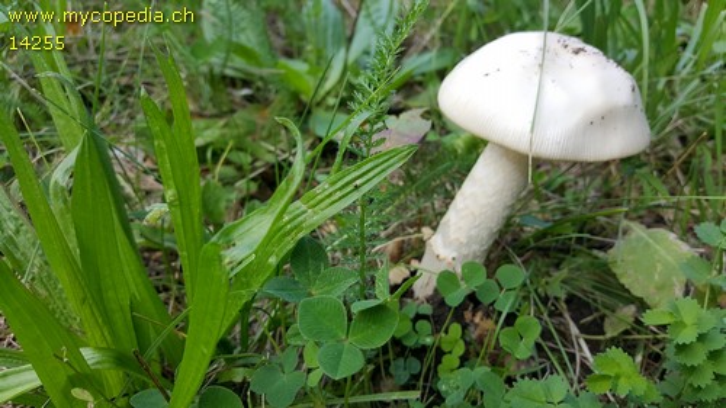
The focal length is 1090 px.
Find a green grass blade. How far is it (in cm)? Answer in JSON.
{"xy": [179, 170], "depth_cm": 36.4}
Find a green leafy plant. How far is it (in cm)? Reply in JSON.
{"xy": [620, 376], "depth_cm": 37.4}
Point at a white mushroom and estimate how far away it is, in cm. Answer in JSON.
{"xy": [527, 125], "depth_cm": 40.2}
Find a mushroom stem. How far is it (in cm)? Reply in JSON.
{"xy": [474, 215], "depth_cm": 46.0}
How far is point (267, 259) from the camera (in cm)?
34.9
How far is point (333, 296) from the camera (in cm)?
35.6
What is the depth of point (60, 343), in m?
0.352
